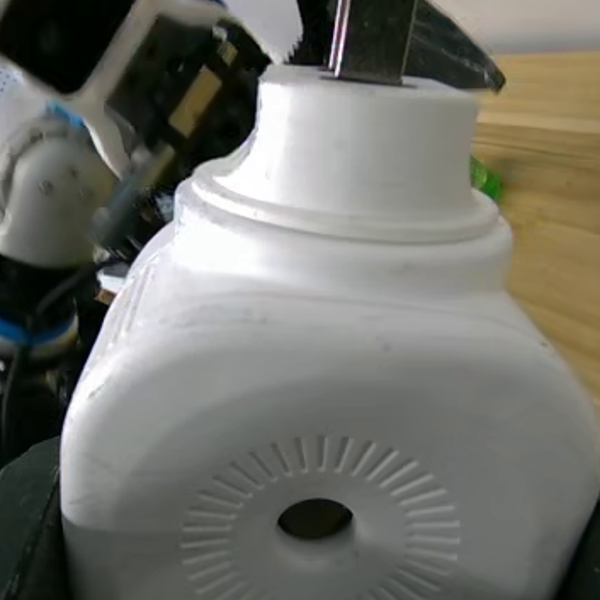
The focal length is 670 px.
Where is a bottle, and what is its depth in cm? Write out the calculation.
Location: (332, 454)
Edge pixels: (86, 372), (594, 415)
Size in the image = √((594 − 86)² + (415 − 372)²) = 510 px
Actual size ≈ 5.1 cm
Distance from the camera = focal length × actual size / size in the image = 670 × 5.1 / 510 = 6.7 cm
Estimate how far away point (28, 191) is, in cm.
27.6
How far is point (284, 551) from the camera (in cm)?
7.4
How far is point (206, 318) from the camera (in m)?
0.063
